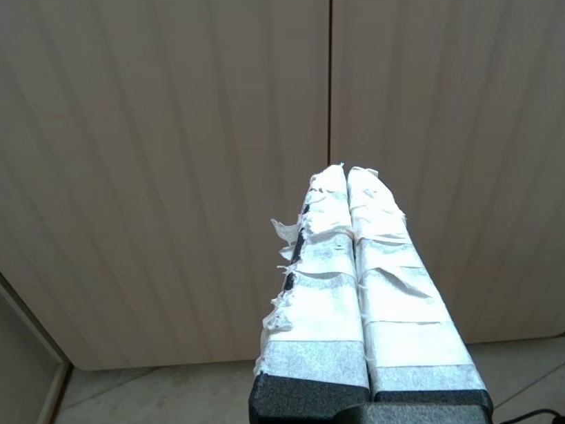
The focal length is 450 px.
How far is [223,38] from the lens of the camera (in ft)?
1.273

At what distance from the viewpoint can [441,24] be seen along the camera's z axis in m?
0.382

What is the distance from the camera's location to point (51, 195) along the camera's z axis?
1.673ft

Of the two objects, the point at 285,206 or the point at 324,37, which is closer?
the point at 324,37

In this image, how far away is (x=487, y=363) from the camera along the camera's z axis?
791 millimetres

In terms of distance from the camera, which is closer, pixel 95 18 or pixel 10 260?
pixel 95 18

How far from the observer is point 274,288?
2.108ft

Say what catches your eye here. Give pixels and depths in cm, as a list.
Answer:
- closed fluted doors [328,60]: 40.4 cm

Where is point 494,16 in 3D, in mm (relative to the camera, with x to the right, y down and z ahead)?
(185, -171, 377)

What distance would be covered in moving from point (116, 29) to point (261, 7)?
0.123 meters

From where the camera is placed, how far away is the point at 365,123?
453mm

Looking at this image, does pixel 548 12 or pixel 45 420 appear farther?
pixel 45 420

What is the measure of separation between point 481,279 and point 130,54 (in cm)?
54.6

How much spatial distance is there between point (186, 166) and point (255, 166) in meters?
0.073

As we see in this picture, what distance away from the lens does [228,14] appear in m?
0.374

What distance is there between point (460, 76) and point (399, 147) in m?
0.094

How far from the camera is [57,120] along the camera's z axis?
1.454 ft

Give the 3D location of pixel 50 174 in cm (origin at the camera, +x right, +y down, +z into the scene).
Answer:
(-24.7, -4.0, 49.0)
